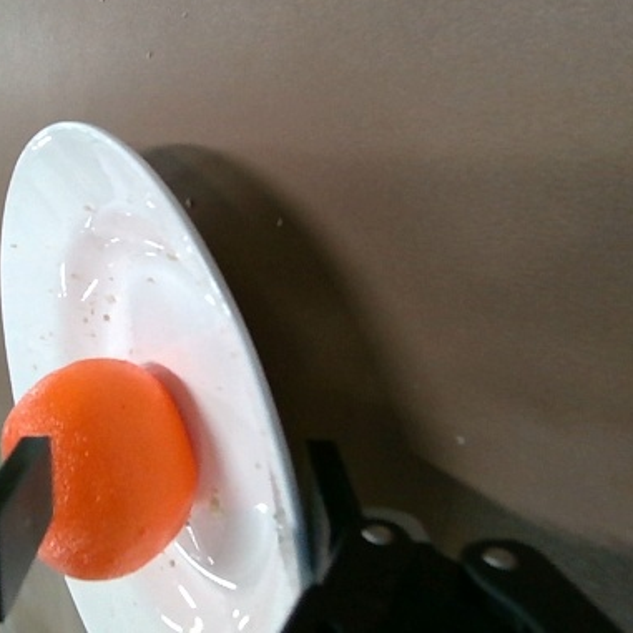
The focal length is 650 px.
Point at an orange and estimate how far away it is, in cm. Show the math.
Pixel: (123, 462)
Endpoints: (69, 366), (138, 567)
Span in pixels = √((138 − 69)² + (567 − 366)²) = 213 px
True span ≈ 6.8 cm
Distance from the camera = focal length × true span / span in pixels = 650 × 6.8 / 213 = 20.8 cm
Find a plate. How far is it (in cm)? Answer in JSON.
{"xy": [108, 274], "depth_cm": 26.3}
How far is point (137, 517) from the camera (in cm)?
19.9
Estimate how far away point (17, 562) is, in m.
0.13
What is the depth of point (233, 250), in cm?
20.4
